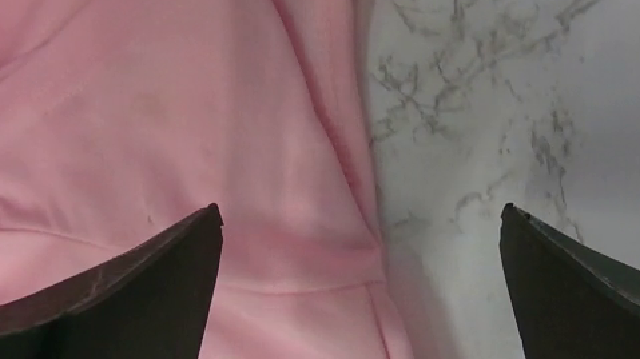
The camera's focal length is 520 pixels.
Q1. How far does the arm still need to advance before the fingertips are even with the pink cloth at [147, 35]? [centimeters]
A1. 7.5 centimeters

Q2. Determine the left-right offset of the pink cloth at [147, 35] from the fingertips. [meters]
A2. left by 0.078 meters

